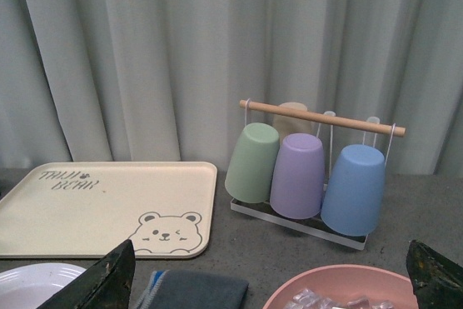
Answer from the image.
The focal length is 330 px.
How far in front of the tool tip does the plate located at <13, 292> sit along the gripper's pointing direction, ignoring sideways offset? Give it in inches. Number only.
7.9
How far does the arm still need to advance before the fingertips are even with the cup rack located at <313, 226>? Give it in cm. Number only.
33.0
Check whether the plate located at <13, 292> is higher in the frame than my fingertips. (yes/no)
no
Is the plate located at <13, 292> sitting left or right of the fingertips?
left
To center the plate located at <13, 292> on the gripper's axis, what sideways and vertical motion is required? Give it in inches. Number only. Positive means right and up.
-11.2, -10.2
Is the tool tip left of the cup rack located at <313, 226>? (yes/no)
yes
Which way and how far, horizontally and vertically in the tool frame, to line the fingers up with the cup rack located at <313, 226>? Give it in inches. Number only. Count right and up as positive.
4.3, -10.2
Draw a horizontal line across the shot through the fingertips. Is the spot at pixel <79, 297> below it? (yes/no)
yes
